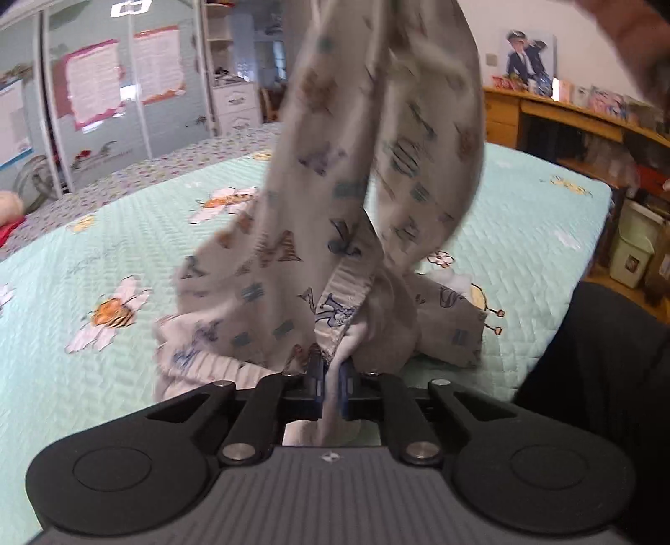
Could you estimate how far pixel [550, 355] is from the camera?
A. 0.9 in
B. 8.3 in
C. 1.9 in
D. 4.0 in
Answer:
B
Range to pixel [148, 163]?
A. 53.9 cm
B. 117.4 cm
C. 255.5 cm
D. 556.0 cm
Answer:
B
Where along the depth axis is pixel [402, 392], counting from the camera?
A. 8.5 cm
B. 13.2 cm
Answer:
A
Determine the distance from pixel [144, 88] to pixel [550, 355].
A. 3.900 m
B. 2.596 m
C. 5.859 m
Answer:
B
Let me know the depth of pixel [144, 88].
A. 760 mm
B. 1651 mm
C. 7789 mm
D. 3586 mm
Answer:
B
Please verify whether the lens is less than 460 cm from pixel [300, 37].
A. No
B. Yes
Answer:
B
